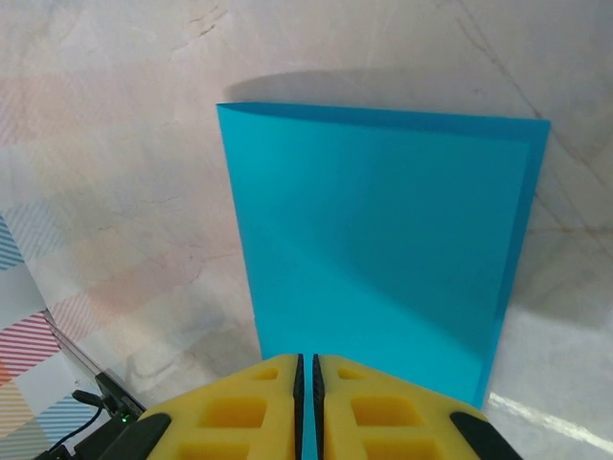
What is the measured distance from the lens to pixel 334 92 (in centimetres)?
10.3

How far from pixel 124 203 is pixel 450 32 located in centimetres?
20.1

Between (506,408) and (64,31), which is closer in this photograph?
(506,408)

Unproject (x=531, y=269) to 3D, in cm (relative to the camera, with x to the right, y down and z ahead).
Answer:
(5.4, 0.9, 8.8)

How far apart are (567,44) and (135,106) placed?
164 millimetres

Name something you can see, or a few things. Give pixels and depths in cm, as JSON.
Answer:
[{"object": "sheet", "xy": [383, 241], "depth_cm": 10.6}]

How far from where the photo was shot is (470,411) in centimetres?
6.3

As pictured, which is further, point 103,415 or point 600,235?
point 103,415

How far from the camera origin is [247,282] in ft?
0.56

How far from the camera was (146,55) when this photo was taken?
15.1 centimetres

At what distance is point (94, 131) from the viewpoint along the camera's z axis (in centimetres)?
21.1

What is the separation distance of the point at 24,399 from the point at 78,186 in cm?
55.4

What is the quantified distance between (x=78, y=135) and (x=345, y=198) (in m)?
0.20

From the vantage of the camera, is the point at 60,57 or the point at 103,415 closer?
the point at 60,57

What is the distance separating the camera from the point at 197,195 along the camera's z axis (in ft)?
0.55

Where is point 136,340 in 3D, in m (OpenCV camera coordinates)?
(-0.143, 0.095, 0.324)

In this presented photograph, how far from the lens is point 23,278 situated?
58.5 cm

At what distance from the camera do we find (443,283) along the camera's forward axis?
0.10 m
